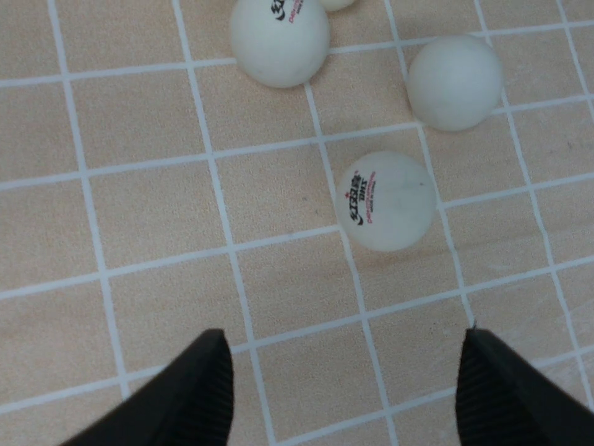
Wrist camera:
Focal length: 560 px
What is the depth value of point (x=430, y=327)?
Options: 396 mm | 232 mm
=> 232 mm
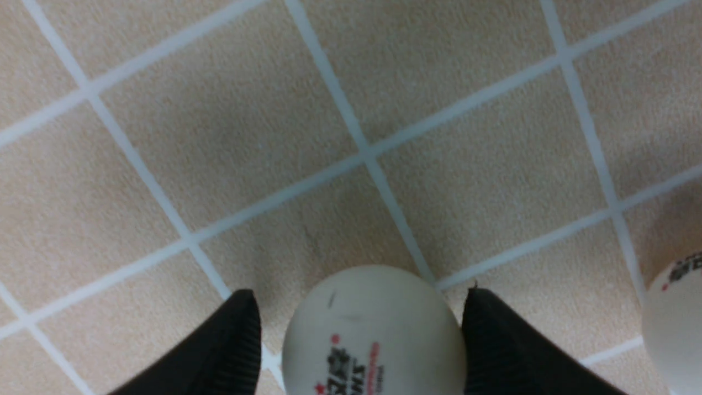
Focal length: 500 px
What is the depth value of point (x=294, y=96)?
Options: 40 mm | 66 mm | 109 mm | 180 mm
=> 109 mm
